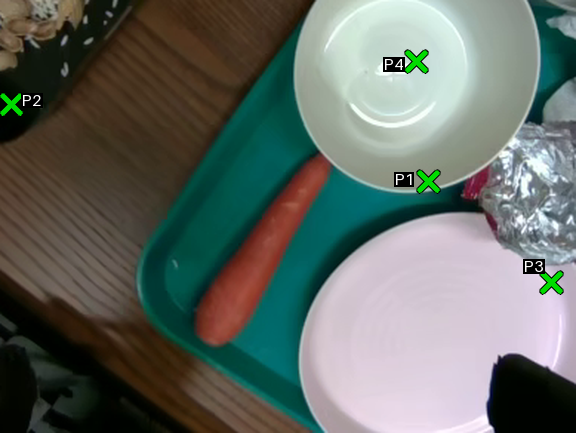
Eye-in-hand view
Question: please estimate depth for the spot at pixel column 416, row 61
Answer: I'd say 10.8in.

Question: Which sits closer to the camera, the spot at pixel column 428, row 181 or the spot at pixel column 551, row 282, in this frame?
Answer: The spot at pixel column 428, row 181 is nearer the lens.

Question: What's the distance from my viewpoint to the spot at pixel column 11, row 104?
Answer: Estimated at 10.6in.

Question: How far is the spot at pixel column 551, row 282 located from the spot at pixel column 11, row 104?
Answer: Just about 13.6in.

